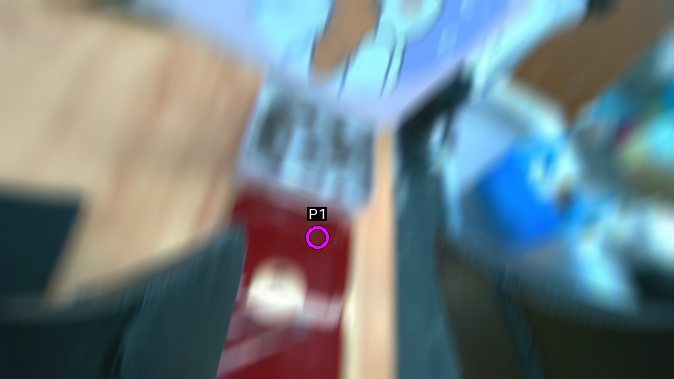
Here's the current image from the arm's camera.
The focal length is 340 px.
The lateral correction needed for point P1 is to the left.
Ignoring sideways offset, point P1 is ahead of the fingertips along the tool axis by 16.5 cm.
